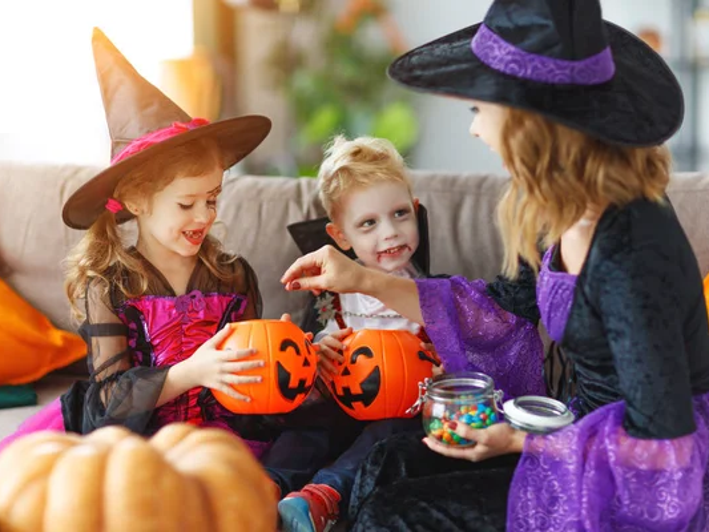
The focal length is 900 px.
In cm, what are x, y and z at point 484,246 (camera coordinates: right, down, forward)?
(36, -5, 250)

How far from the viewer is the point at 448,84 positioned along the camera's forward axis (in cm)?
149

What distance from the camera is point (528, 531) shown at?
150 centimetres

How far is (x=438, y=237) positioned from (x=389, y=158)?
0.93 ft

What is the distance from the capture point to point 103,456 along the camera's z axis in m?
1.15

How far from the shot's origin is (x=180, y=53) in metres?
4.41

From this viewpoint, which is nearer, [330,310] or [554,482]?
[554,482]

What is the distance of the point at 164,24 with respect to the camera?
428 centimetres

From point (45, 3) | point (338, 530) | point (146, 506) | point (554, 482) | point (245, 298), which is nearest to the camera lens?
point (146, 506)

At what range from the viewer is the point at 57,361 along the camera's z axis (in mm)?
2703

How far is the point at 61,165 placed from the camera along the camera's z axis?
2.89m

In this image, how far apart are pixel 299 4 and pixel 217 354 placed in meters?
3.56

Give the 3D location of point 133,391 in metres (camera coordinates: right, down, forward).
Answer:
(-0.49, 0.28, 2.00)

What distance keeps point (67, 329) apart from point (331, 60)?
2.75 metres

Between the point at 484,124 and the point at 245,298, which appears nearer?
the point at 484,124

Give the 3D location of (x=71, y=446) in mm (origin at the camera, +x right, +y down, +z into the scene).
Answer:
(-385, 245, 1221)

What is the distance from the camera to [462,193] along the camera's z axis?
2574 mm

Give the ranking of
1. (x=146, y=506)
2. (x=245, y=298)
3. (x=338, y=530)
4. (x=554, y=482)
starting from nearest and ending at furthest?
(x=146, y=506) < (x=554, y=482) < (x=338, y=530) < (x=245, y=298)

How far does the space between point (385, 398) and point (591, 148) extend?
841 mm

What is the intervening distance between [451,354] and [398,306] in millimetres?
165

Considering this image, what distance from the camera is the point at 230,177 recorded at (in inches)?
109

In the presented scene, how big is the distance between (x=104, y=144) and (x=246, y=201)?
1.65 metres
